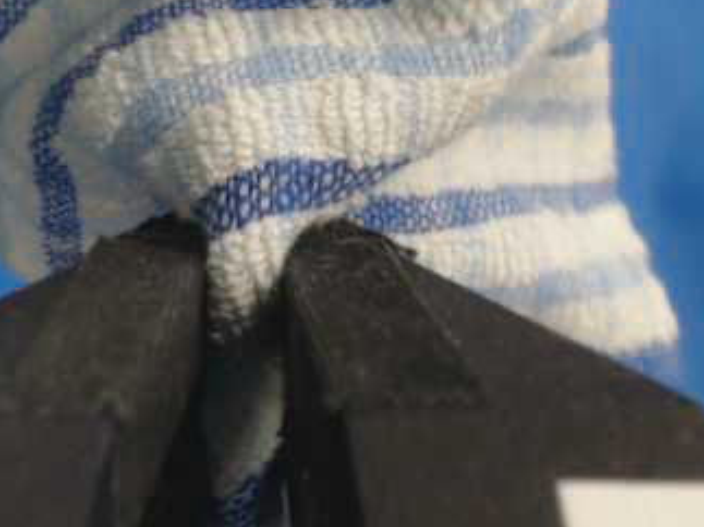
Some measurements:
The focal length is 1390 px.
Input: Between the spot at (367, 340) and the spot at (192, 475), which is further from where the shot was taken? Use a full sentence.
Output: Between the spot at (192, 475) and the spot at (367, 340), the greater distance from the camera belongs to the spot at (192, 475).
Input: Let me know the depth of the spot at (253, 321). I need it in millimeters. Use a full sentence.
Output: The z-distance from the camera to the spot at (253, 321) is 132 mm.
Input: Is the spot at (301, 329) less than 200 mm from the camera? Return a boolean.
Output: true
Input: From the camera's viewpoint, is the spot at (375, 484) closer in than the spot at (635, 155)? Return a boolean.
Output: true
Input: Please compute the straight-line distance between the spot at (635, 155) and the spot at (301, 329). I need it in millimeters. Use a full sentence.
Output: The actual distance between the spot at (635, 155) and the spot at (301, 329) is close to 390 mm.
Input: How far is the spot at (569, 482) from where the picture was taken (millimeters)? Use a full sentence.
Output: The camera is separated from the spot at (569, 482) by 87 mm.
